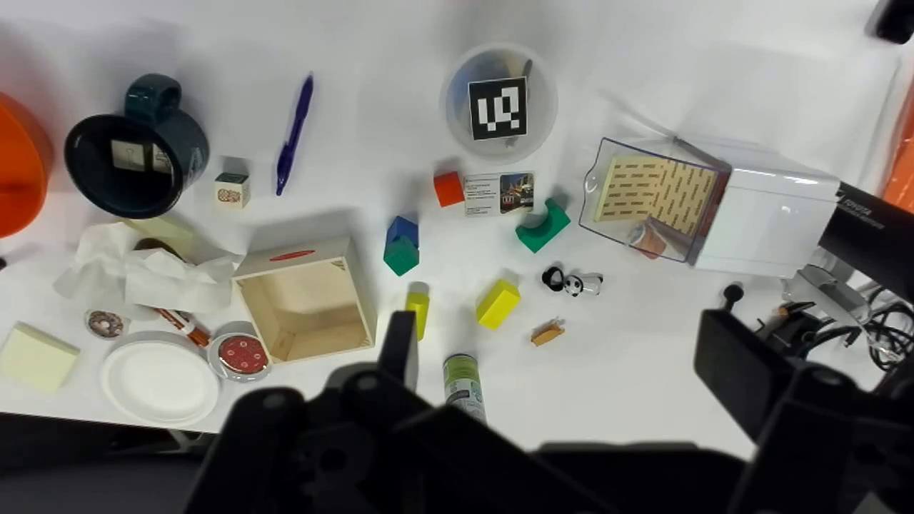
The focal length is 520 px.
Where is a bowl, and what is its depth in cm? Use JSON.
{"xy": [21, 168], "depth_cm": 57.5}
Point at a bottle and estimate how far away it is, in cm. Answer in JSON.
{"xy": [463, 384], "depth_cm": 67.5}
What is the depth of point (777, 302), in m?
0.746
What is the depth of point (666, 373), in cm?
79.3
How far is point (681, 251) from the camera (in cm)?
59.4
